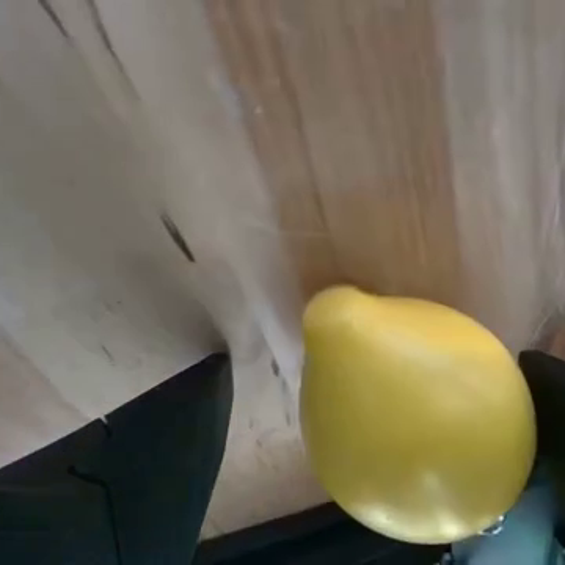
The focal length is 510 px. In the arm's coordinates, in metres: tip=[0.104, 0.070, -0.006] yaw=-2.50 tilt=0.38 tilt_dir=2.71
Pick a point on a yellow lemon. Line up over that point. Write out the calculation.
Yellow lemon: at (416, 416)
Where the gripper would land: (386, 370)
Error right in the picture ≈ -0.001 m
Error up in the picture ≈ 0.013 m, after correcting for the viewing angle (in raw pixels, the point is below the landing spot)
Picture right, in the arm's axes = (cos(yaw), sin(yaw)) = (cos(-2.50), sin(-2.50)) = (-0.801, -0.598)
Picture up, in the arm's axes = (-sin(yaw), cos(yaw)) = (0.598, -0.801)
Move = error right × picture right + error up × picture up = -0.001 × (-0.801, -0.598) + 0.013 × (0.598, -0.801) = (0.009, -0.010) m
Goal = tip + move = (0.104, 0.070) + (0.009, -0.010) = (0.113, 0.060) m
Length of the move = √(0.009² + (-0.010)²) = 0.013 m
Lined up before moving (within 0.02 m)? 0.013 < 0.02, so yes
